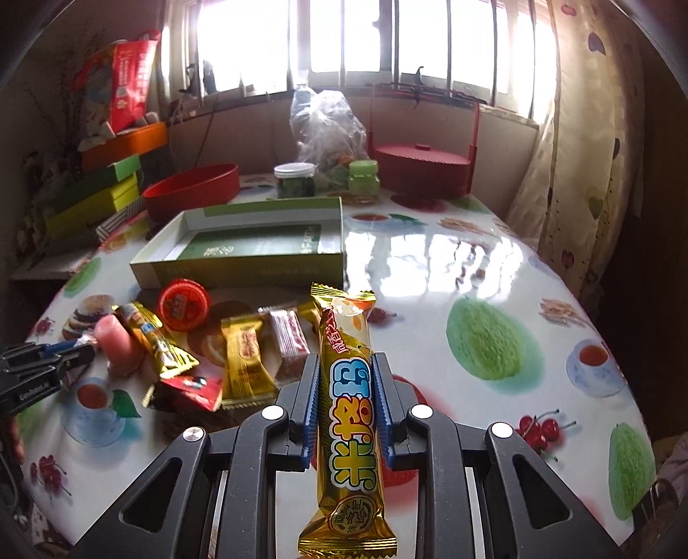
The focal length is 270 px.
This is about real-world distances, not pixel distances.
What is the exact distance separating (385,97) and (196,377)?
712mm

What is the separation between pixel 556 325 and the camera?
20.0 cm

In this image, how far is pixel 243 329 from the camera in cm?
19.2

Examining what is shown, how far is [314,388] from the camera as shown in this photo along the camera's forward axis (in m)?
0.10

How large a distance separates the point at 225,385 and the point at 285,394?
0.09 meters

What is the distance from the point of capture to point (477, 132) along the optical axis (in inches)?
17.15

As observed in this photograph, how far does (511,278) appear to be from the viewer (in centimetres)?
26.1

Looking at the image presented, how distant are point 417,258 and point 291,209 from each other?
0.604ft

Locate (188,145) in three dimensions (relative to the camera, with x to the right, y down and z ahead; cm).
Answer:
(-47.2, -45.2, 61.5)

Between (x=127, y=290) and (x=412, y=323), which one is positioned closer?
(x=412, y=323)

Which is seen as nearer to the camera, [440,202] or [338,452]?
[338,452]

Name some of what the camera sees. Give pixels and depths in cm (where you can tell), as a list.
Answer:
- curtain [580,172]
- red lidded basket [423,167]: 43.3 cm
- plastic bag [331,129]: 44.4 cm
- long gold snack bar [351,413]: 9.4 cm

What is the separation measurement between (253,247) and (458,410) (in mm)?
281

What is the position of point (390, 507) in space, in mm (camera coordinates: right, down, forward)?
(26, 117, 108)

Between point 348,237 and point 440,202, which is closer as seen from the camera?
point 348,237

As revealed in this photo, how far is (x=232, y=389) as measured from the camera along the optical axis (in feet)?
0.50

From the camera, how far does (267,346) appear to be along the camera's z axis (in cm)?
19.7

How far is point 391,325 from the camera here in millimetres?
214
